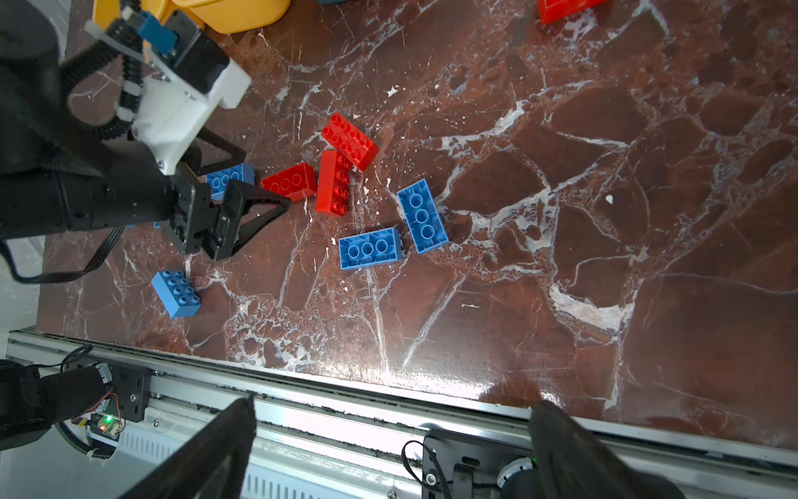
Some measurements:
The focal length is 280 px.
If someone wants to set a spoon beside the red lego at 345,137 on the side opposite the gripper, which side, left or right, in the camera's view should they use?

left

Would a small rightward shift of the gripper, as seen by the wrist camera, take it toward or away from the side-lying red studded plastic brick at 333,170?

away from

